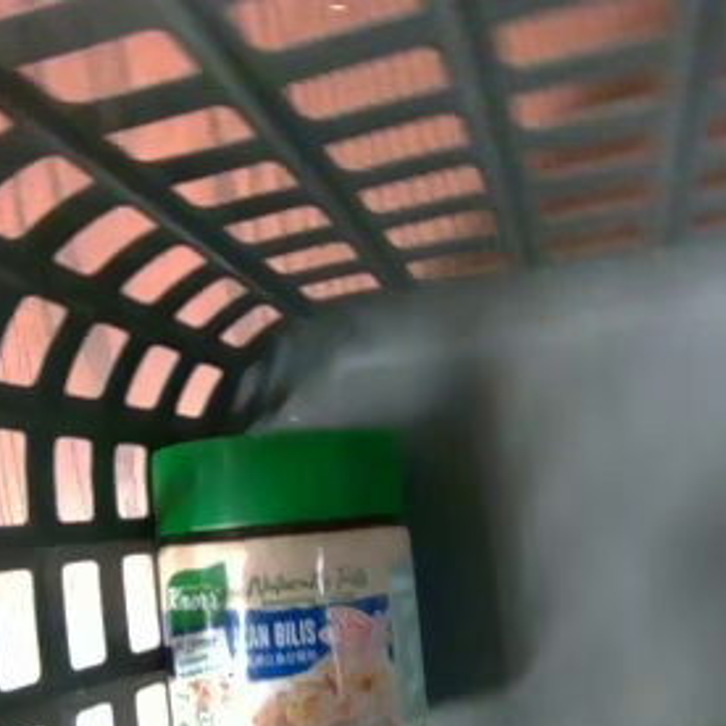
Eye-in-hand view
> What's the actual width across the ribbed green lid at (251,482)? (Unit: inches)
0.8
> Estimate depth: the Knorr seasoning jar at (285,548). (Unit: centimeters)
19.9
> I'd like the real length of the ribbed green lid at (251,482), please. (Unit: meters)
0.062
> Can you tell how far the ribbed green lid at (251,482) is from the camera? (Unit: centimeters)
20.1
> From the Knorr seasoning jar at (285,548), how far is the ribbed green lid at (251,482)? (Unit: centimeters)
1.7
